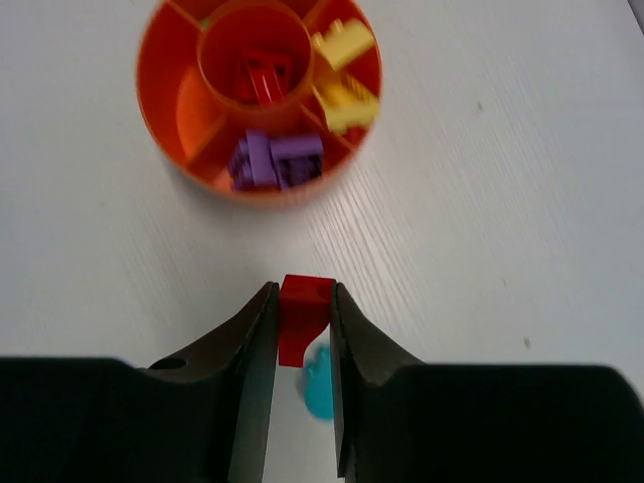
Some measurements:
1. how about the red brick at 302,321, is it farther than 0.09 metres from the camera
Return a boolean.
true
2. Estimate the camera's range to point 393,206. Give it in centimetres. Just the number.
33.3
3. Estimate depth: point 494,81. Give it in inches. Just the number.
13.4
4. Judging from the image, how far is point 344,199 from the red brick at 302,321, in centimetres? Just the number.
19.8
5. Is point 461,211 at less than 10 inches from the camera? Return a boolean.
false
